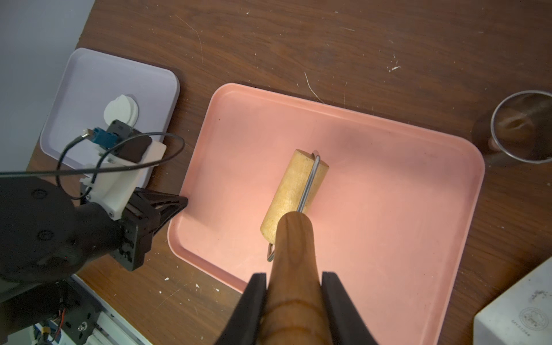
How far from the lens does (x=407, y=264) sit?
242mm

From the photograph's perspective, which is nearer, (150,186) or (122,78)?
(150,186)

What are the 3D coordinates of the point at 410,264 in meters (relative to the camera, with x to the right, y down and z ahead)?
(0.157, 0.103, 0.241)

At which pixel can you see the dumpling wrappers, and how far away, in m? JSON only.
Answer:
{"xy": [121, 110], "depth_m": 0.374}

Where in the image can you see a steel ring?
(522,128)

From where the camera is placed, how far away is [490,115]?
233 mm

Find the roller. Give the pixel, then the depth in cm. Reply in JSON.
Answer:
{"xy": [294, 191], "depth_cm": 19.4}

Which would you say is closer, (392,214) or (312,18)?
(392,214)

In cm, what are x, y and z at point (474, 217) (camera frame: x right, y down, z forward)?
(23.0, 4.7, 23.4)

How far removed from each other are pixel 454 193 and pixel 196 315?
393 mm

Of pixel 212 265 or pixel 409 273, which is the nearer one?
pixel 409 273

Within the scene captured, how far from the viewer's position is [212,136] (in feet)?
1.076

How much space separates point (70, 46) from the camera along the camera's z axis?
1.491 ft

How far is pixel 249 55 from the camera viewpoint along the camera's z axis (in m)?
0.334

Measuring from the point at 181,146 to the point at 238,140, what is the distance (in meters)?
0.110

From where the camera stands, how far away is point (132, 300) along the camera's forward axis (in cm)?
32.1

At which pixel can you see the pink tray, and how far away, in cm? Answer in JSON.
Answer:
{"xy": [388, 209], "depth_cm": 25.5}

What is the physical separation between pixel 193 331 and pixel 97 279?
0.206 m

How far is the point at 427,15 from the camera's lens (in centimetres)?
27.8

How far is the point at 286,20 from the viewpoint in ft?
1.073
